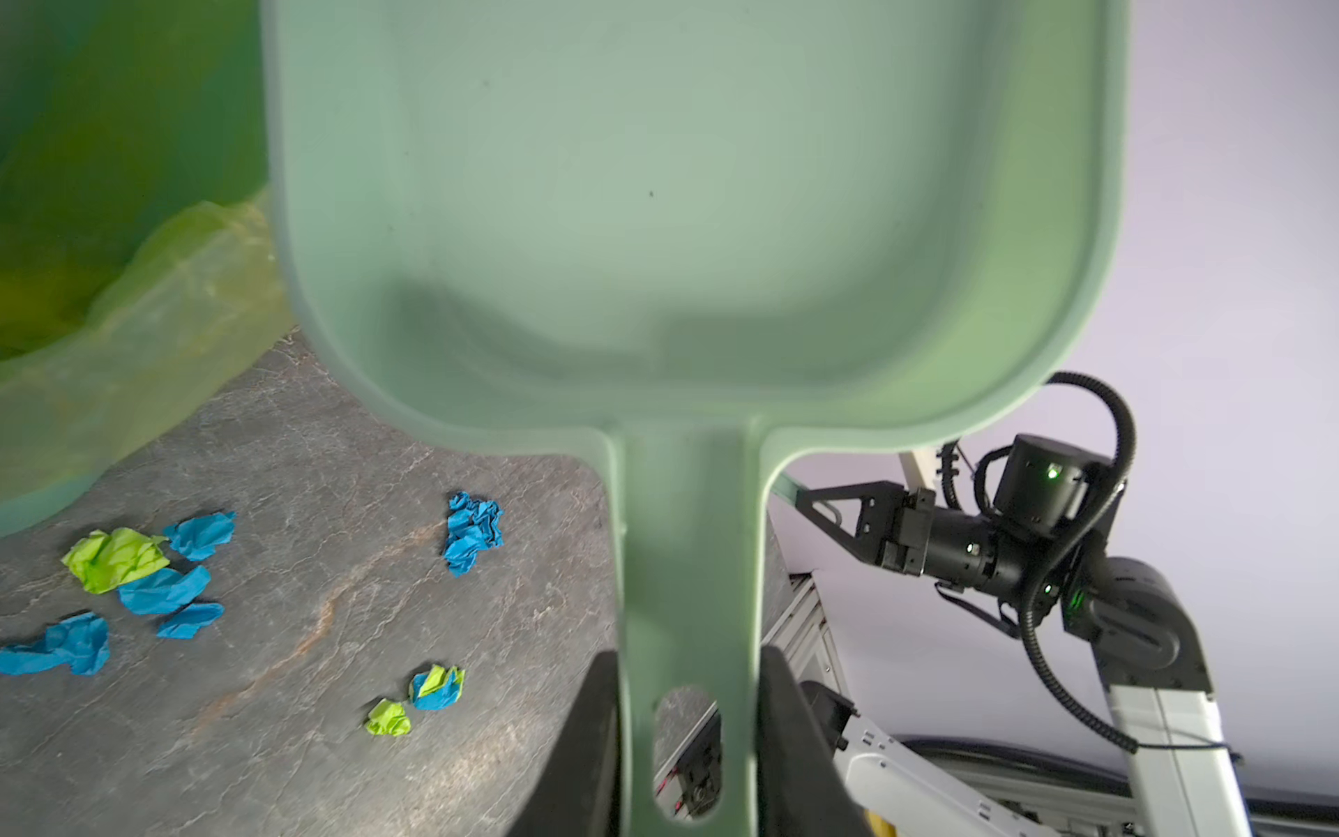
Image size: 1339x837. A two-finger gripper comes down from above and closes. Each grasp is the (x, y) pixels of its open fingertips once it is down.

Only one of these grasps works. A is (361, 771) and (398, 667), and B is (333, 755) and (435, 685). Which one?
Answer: A

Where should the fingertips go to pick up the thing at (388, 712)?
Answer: [[382, 775], [386, 663]]

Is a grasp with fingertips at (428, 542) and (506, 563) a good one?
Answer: Yes

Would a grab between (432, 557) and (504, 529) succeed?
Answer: Yes

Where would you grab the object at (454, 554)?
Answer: [[454, 593], [481, 484]]

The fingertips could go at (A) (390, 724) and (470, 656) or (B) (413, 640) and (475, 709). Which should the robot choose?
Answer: B

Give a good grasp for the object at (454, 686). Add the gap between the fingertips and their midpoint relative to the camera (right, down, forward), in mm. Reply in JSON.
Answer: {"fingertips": [[400, 661], [464, 711]], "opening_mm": 64, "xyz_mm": [-183, 192, 351]}

